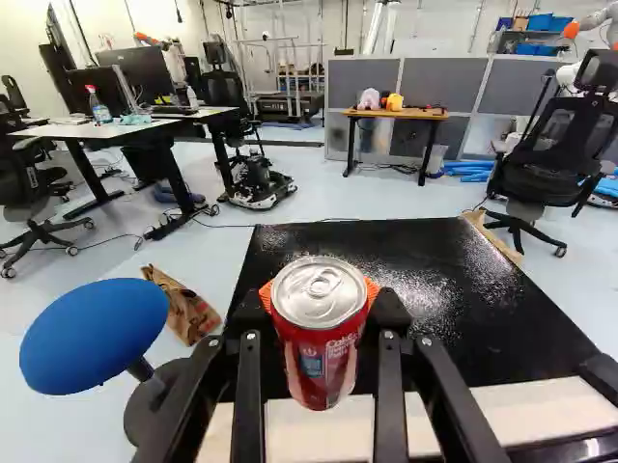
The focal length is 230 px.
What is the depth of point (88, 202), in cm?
237.3
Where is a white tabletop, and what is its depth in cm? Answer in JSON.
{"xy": [72, 129], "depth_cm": 152.2}
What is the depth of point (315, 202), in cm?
230.1
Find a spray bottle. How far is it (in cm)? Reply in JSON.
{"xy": [98, 107], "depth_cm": 149.9}
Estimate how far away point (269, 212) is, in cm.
213.3
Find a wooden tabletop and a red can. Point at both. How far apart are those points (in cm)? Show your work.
Wooden tabletop: pixel (399, 115), depth ≈ 227.0 cm
Red can: pixel (327, 351), depth ≈ 13.1 cm
Offset across the image ≈ 153.1 cm
Depth offset = 227.0 - 13.1 = 213.9 cm
Total distance = √(offset across the image² + depth offset²) = √(153.1² + 213.9²) = 263.0 cm
